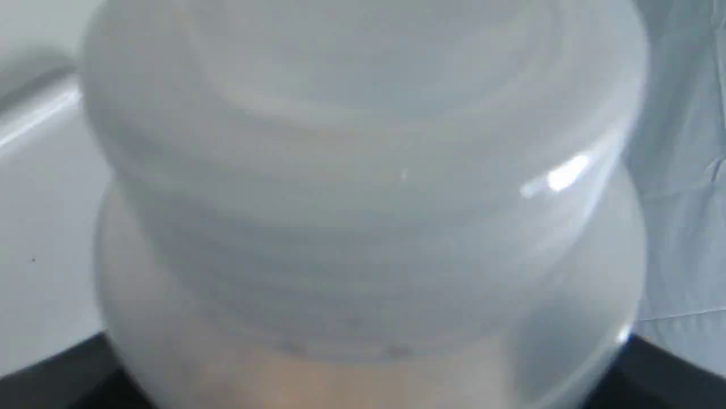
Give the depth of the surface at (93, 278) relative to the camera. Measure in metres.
About 0.267 m
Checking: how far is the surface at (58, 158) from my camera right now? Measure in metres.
About 0.264 m
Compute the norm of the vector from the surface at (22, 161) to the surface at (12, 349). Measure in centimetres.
About 8.8 cm
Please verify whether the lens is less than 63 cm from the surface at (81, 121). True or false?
True
